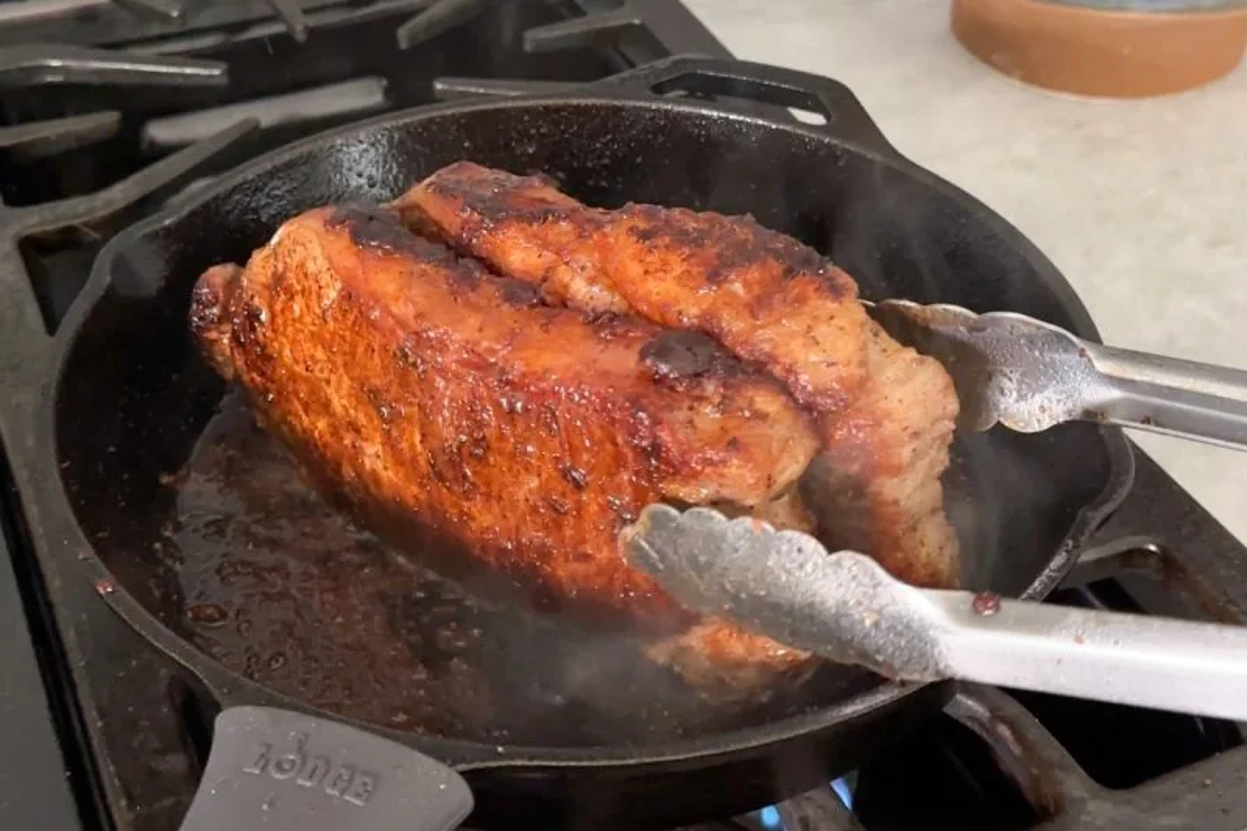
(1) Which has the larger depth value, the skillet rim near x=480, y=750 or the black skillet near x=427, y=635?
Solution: The black skillet is the more distant one.
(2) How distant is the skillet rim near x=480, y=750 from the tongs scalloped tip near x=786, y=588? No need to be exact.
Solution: They're about 3 inches apart.
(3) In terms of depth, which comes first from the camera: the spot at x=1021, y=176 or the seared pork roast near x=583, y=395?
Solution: The seared pork roast near x=583, y=395 is closest.
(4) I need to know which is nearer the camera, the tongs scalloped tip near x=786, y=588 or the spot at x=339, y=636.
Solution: The tongs scalloped tip near x=786, y=588 is closer to the camera.
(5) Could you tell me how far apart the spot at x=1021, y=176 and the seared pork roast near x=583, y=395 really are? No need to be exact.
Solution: It comes to 13 inches.
